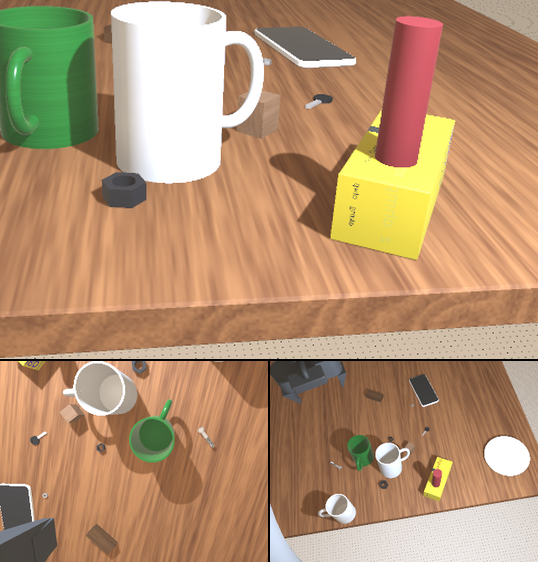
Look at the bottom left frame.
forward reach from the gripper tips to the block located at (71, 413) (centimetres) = 33.8
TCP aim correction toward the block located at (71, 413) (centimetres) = left by 18.0, then up by 5.1
